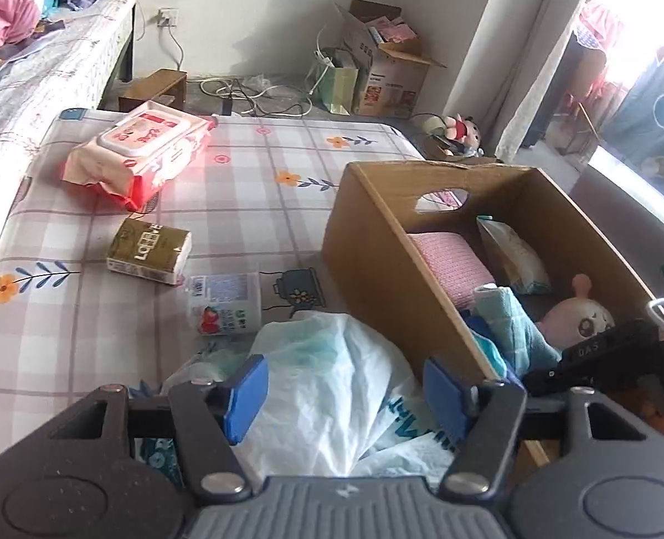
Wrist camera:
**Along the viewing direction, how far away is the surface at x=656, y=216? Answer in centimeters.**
~103.8 cm.

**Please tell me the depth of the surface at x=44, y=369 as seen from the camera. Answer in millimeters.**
~280 mm.

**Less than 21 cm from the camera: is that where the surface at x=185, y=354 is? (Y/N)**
N.

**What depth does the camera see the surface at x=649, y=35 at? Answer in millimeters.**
~1657 mm.

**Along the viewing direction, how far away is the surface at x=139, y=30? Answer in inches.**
~59.4 in.

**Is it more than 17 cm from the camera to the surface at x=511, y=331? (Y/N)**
Y.

